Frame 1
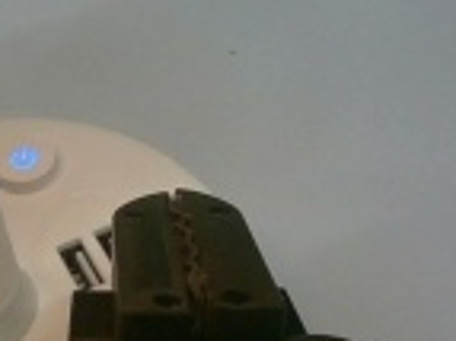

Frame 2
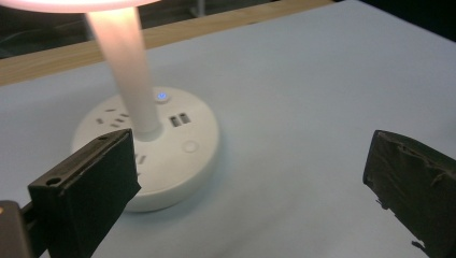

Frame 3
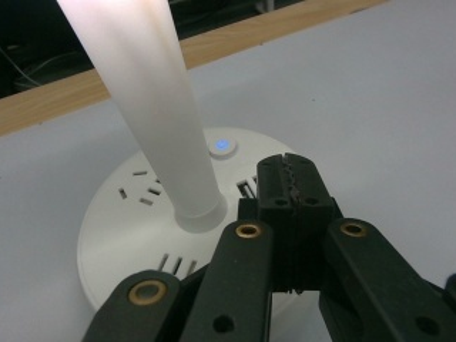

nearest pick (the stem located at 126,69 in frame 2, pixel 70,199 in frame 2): pixel 70,199 in frame 2
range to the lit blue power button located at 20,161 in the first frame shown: 6 inches
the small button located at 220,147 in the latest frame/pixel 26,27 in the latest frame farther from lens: pixel 26,27 in the latest frame
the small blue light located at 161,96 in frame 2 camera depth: 8 inches
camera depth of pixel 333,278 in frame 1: 7 inches
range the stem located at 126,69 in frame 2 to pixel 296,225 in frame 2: 6 inches
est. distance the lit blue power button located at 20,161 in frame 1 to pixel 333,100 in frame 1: 4 inches
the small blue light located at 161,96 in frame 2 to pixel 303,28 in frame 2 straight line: 11 inches
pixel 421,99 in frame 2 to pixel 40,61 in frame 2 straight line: 19 inches
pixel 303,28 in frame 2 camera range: 15 inches
